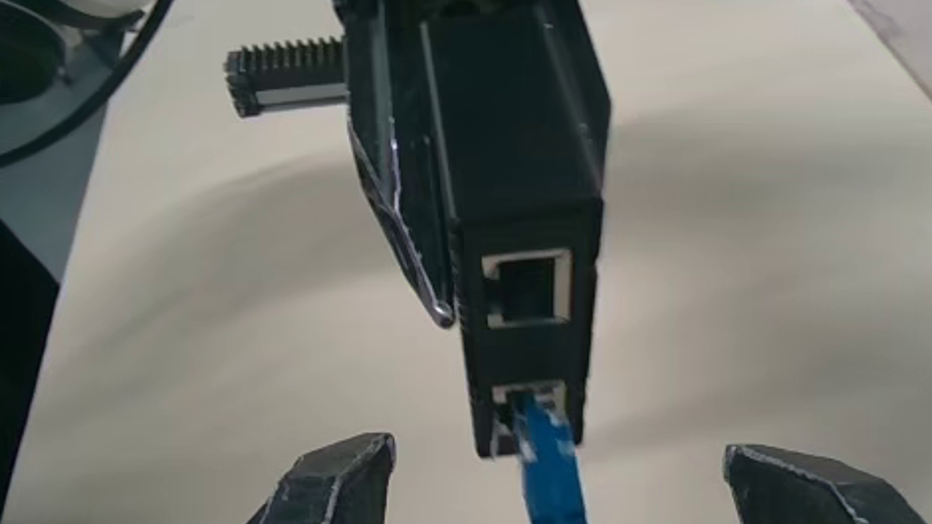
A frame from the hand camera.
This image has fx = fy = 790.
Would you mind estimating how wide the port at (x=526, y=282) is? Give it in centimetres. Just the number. 1.2
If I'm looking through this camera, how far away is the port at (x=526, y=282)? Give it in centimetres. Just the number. 10.8
